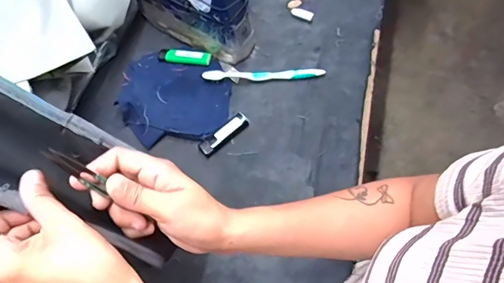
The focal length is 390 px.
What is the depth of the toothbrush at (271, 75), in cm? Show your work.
Edge pixels: (201, 76), (324, 74)
Physical size across the line of sight ≈ 18.5 cm
Apparent size = √((324 - 201)² + (76 - 74)²) = 123 px
Depth = focal length · physical size / apparent size = 390 · 18.5 / 123 = 58.7 cm
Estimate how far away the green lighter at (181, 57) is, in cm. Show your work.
Edge pixels: (158, 54), (211, 59)
Physical size across the line of sight ≈ 8.3 cm
Apparent size = √((211 - 158)² + (59 - 54)²) = 53 px
Depth = focal length · physical size / apparent size = 390 · 8.3 / 53 = 61.1 cm
